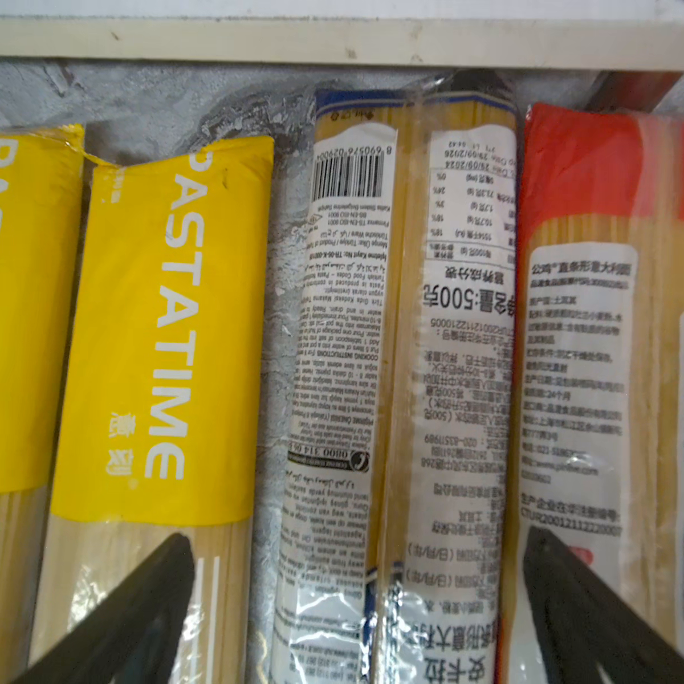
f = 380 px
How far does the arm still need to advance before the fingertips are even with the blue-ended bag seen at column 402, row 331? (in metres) 0.068 m.
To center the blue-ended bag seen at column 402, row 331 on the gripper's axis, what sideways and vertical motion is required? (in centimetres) Right 2.0 cm and up 2.4 cm.
